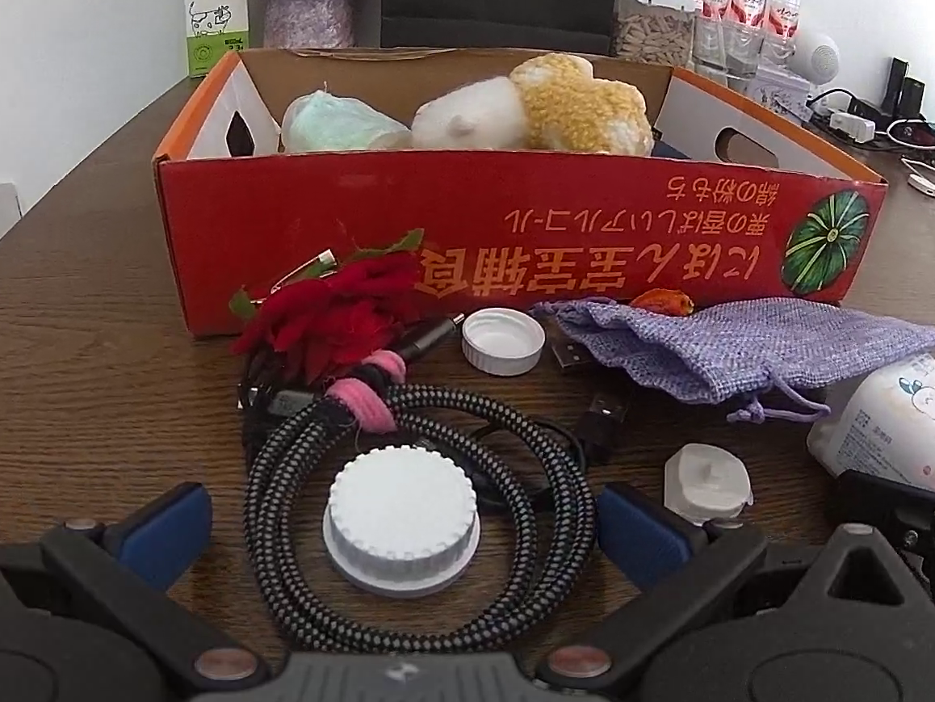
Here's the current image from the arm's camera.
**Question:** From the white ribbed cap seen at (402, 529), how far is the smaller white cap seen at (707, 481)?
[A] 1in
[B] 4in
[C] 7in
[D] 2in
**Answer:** [B] 4in

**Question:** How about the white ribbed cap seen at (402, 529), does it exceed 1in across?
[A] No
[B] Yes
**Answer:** [B] Yes

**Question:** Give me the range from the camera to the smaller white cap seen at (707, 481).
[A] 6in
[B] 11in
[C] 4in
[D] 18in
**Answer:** [A] 6in

